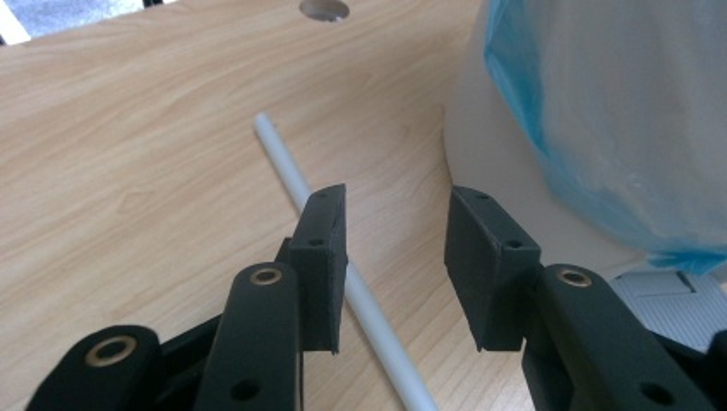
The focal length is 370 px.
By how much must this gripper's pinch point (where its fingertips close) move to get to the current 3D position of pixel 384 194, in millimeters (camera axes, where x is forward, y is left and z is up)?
(126, -4, 14)

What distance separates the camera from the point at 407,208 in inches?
9.19

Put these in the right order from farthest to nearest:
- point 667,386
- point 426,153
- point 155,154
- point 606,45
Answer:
point 426,153 > point 155,154 > point 606,45 > point 667,386

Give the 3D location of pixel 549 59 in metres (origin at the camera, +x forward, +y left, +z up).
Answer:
(0.131, -0.067, 0.052)

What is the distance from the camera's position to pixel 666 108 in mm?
102

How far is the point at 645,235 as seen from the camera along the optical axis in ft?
0.434

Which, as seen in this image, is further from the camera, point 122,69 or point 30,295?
point 122,69

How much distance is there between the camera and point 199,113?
26.1 cm

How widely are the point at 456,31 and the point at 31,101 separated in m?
0.359

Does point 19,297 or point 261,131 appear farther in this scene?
point 261,131

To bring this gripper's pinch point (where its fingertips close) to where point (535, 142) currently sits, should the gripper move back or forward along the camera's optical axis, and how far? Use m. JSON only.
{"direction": "forward", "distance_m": 0.032}

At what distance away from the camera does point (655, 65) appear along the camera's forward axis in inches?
3.88

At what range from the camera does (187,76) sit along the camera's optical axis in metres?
0.284

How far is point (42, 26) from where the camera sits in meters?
1.216

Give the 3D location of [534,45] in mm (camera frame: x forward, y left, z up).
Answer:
(139, -65, 61)

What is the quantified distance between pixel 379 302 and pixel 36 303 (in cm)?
16.5

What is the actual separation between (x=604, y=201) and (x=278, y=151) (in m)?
0.180

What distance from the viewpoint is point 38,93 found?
254mm

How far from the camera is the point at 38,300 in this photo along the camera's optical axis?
0.574 feet

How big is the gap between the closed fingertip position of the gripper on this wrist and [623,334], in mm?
64

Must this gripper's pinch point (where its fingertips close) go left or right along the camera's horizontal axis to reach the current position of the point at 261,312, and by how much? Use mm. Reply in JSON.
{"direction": "left", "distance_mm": 28}

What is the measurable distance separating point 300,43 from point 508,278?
30.9cm

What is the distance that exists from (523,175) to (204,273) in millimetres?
164

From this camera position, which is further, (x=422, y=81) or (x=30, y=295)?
(x=422, y=81)

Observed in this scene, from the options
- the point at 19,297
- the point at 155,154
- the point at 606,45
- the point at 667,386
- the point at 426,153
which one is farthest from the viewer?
the point at 426,153

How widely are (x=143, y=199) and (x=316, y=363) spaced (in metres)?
0.137

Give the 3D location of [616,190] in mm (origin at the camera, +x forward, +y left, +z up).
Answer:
(128, -88, 5)
